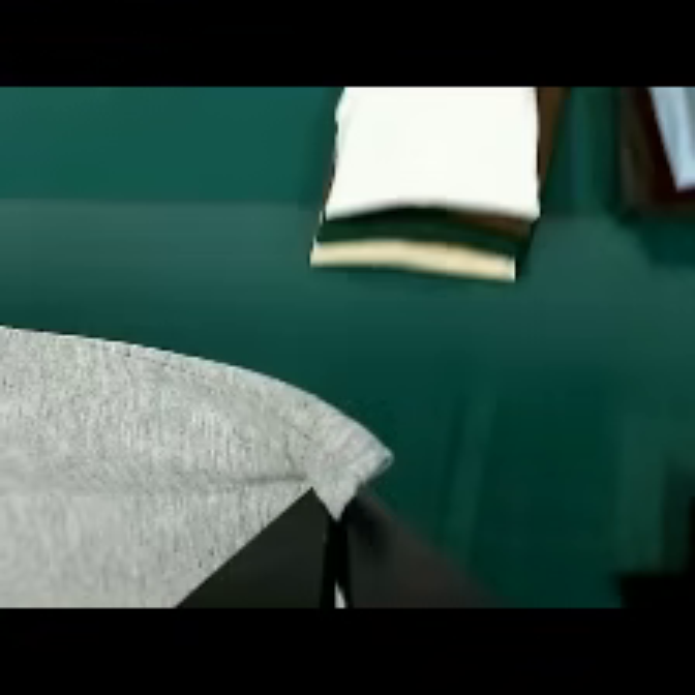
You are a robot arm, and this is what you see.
> In this picture, how far from the camera is pixel (420, 361) (inches)? Digits only.
23.5
> is pixel (169, 175) closer than 40 inches to the camera
(Y/N)
Y
> Give me the depth of pixel (615, 206). Measure in inches. Digits only.
24.3
> how far away is pixel (488, 218) from the camera in this shot
Measure in inches. Digits only.
23.2
> For pixel (206, 212) and pixel (386, 150), which is farther from the camera?
pixel (206, 212)
